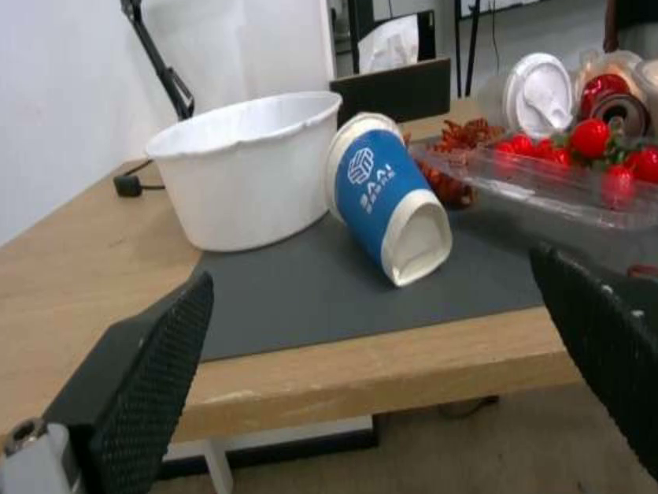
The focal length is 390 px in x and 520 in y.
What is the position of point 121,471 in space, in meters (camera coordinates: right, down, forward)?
(-0.039, 0.032, 0.074)

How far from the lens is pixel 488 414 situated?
3.719 ft

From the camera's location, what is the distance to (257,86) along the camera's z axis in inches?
30.33

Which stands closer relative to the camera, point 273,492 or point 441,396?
point 441,396

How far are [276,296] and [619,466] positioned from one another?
1.07 m

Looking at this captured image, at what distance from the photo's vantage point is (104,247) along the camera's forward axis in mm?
482

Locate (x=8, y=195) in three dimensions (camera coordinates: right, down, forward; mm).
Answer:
(-736, -89, 888)

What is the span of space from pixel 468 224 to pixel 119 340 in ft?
1.07

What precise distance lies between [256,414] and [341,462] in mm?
943

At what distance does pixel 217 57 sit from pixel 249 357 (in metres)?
0.65

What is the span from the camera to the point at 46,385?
280 mm

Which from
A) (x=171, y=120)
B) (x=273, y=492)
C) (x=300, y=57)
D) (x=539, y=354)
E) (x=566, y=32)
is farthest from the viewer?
(x=566, y=32)

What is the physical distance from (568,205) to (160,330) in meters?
0.29

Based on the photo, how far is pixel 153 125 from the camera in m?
0.84

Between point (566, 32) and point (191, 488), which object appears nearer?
point (191, 488)

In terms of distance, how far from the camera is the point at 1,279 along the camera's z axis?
0.46 meters

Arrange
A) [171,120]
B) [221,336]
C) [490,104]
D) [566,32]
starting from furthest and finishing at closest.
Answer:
[566,32], [171,120], [490,104], [221,336]

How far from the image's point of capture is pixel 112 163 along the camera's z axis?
2.833 feet

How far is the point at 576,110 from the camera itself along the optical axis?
484mm

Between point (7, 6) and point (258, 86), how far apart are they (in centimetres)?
51.1

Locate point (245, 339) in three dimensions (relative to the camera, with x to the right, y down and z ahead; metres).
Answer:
(-0.059, 0.050, 0.279)

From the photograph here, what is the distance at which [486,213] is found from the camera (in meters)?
0.37

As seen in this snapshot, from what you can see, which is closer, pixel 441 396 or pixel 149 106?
pixel 441 396
